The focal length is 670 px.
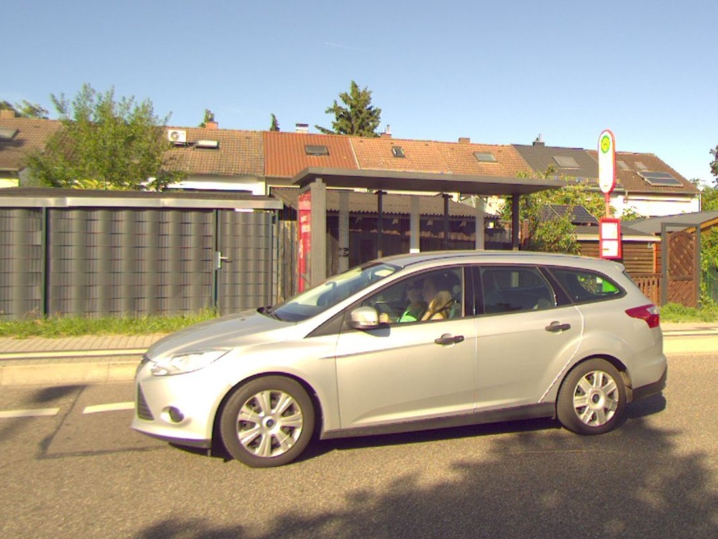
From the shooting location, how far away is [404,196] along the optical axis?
13.9m

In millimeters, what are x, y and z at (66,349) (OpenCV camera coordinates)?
(-3213, 845, 7988)

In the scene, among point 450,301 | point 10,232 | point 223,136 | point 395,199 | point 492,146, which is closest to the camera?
point 450,301

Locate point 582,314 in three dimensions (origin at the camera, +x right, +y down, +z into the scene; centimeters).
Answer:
(184, 36, 531)

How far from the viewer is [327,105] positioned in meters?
58.0

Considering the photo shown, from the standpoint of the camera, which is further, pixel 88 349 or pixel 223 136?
pixel 223 136

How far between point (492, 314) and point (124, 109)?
69.3 feet

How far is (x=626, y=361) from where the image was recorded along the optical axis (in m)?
5.37

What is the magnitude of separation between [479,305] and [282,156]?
3075 centimetres

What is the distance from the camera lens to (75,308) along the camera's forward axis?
423 inches

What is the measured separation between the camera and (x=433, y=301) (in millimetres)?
6106

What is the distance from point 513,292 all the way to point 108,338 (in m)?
5.29

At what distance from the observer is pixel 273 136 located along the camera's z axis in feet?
122

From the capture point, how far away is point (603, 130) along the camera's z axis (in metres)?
12.2

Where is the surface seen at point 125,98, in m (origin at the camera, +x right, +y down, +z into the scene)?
(-8.09, -5.79, 24.66)

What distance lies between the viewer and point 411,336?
495cm

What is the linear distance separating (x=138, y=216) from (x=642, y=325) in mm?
8527

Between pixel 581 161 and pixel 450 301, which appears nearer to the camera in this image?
pixel 450 301

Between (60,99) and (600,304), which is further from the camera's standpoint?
(60,99)

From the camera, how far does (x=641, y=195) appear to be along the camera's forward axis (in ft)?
123

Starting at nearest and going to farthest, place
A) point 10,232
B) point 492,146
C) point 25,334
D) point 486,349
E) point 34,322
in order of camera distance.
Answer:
point 486,349 < point 25,334 < point 34,322 < point 10,232 < point 492,146

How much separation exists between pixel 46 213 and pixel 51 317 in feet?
5.52

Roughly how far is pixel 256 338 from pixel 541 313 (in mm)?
2198
